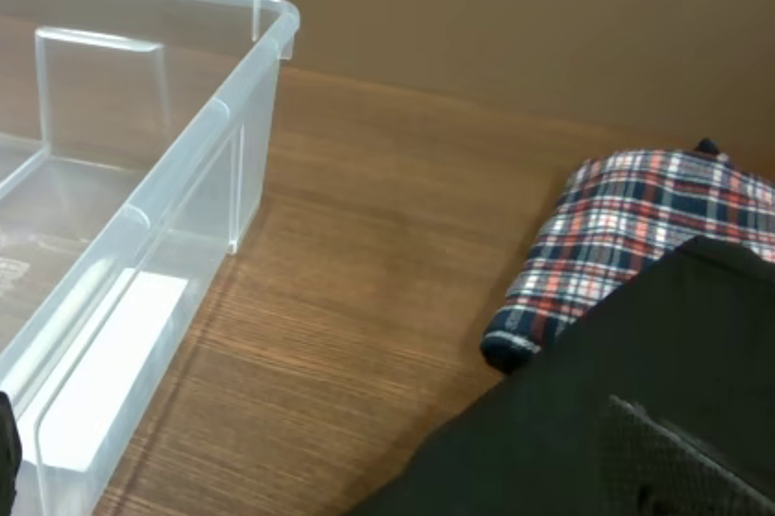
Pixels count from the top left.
Looking at the image, how far left or right of the fingertips is the black garment at pixel (764, 370) in centimeters? Reply in plain English.
For the fingers to line up with the black garment at pixel (764, 370), the hand should shift 20.9 cm to the right.
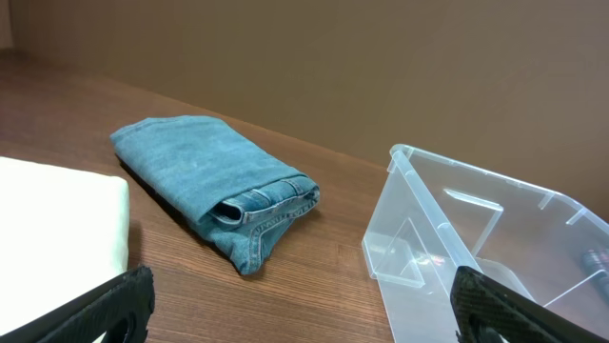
Looking at the image, how far left or right of the fingertips is the white garment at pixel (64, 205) in centimeters? Reply in plain English.
For the fingers to line up with the white garment, the hand should shift 17.9 cm to the left.
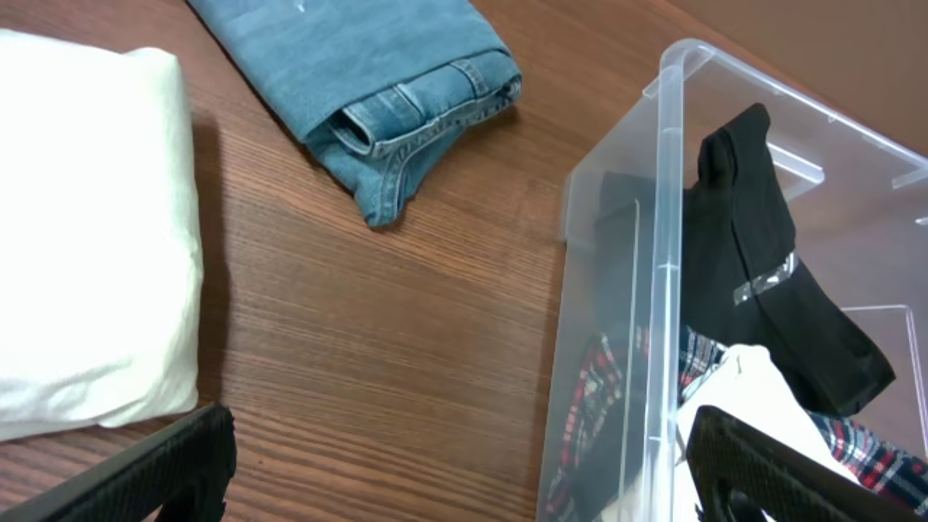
Looking at the image, how far left or right of the fingertips is the bin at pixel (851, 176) in centimeters? Reply in plain English.
For the fingers to line up with the bin, the hand should shift 29.7 cm to the right.
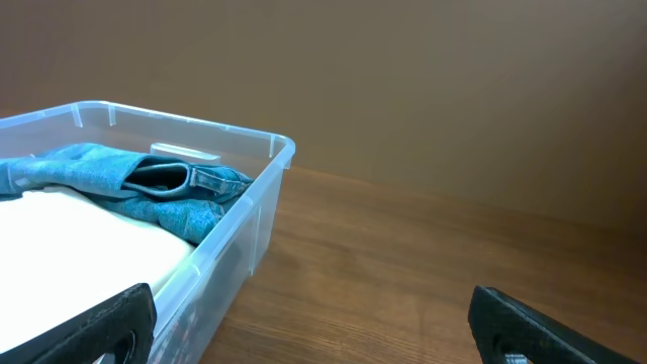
Looking at the image, how far left or right of the fingertips is the white garment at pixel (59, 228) in centimeters? Reply in plain English.
For the fingers to line up with the white garment, the hand should shift 16.8 cm to the left.
